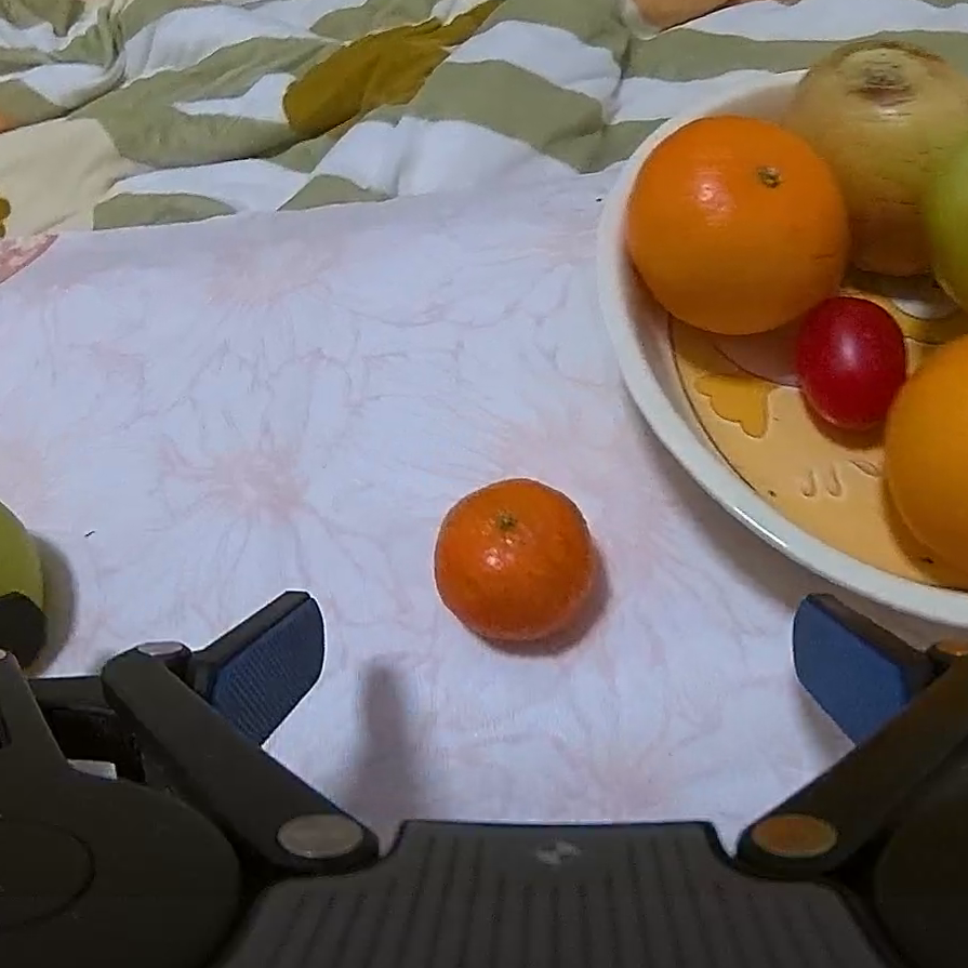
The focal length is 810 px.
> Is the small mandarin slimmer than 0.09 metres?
yep
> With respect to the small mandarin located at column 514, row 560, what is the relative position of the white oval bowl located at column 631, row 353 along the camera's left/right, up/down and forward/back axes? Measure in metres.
right by 0.026 metres / up by 0.045 metres / forward by 0.019 metres
